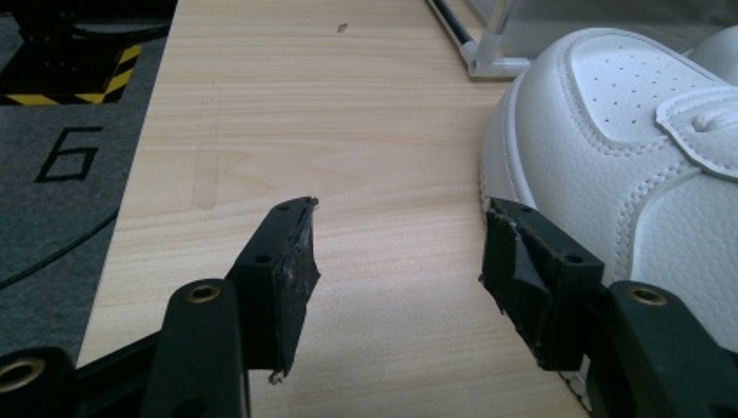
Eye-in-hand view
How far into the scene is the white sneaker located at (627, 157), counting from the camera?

11.3cm.

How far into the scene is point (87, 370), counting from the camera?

6.1cm.

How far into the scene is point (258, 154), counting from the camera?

17.7cm.

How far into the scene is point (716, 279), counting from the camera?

9.0cm.

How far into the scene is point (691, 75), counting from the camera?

14.0cm.

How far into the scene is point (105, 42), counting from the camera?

127.0cm.

